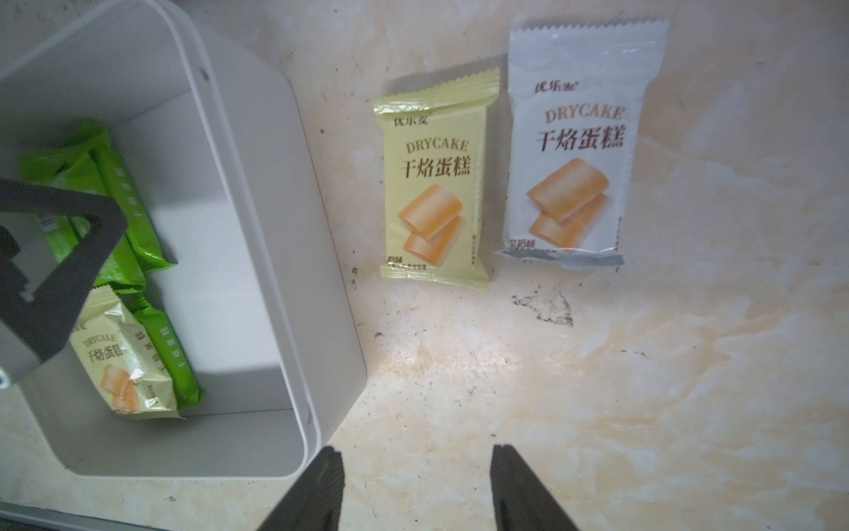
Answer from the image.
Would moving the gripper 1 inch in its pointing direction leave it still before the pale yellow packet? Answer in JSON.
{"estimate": true}
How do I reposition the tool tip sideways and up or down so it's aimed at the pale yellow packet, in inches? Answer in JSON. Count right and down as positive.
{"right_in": 0.2, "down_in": -2.5}
